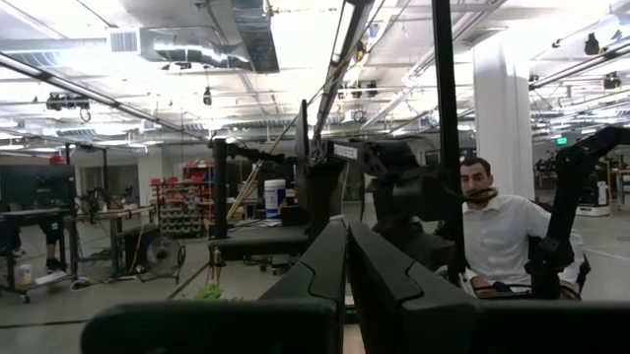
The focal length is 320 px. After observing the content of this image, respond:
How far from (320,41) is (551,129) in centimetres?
352.1

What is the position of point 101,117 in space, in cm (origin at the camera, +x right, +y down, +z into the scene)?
(-306.7, -84.7, 455.7)

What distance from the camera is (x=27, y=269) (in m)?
3.130

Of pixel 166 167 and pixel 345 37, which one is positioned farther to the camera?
pixel 166 167

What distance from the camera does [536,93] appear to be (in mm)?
4342

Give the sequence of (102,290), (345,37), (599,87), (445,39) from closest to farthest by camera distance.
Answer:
1. (445,39)
2. (345,37)
3. (102,290)
4. (599,87)

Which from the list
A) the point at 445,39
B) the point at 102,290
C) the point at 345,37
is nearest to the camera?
the point at 445,39

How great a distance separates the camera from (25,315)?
8.641 ft

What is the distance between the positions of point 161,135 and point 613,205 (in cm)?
645.8

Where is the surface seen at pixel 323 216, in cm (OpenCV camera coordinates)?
(2.0, 9.1, 73.7)

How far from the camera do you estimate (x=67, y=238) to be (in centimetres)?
349.1

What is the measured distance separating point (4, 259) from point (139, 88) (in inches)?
93.83

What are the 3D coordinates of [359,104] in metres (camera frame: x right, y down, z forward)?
(0.629, -1.035, 4.540)

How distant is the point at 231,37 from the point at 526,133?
3.131 meters

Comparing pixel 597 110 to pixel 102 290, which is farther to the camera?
pixel 597 110

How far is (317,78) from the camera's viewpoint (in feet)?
14.104

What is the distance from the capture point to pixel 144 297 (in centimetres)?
289.0

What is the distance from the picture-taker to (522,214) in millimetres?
1222

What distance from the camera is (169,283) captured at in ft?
10.495

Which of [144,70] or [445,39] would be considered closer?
[445,39]

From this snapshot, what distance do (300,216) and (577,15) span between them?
343.7 cm

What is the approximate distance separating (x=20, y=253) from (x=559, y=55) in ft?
20.713

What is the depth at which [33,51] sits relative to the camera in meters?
2.943
